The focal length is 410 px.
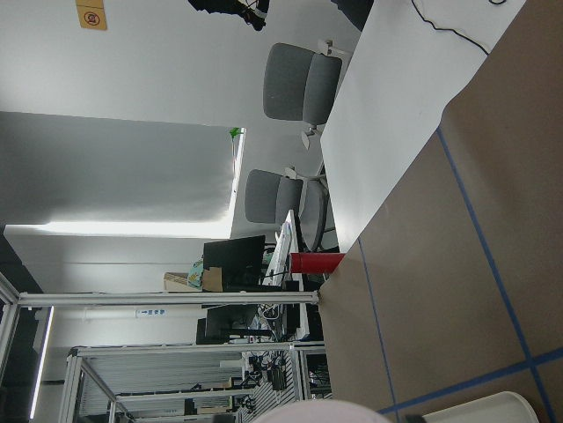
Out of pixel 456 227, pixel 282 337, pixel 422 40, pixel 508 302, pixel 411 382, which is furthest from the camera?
pixel 282 337

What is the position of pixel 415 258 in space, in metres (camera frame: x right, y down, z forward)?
(0.254, 0.093, 0.778)

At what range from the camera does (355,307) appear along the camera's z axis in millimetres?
1053

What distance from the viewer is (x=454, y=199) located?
26.25 inches

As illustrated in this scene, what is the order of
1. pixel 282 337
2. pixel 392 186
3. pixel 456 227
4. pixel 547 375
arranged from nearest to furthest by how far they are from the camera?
pixel 547 375
pixel 456 227
pixel 392 186
pixel 282 337

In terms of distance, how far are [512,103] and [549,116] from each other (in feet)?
0.220

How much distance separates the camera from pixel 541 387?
48.9cm

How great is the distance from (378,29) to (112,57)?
208.7cm

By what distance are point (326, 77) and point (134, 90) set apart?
1436 millimetres

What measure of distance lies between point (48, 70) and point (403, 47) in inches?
99.98

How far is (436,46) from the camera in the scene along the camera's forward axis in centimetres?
91.0

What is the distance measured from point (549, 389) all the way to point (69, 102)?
10.572ft

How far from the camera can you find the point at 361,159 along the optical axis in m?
1.309

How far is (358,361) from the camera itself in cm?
102.5

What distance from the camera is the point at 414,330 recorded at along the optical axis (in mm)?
774

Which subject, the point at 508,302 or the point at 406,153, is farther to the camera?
the point at 406,153

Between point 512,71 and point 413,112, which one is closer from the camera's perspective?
point 512,71

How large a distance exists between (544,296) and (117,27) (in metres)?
2.716

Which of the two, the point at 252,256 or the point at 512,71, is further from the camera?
the point at 252,256

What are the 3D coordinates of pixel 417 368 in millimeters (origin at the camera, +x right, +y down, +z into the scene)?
(252, 296, 761)

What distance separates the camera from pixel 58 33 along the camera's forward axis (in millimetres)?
2497

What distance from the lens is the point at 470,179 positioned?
2.062 ft

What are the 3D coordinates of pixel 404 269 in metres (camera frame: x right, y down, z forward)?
(0.244, 0.119, 0.817)
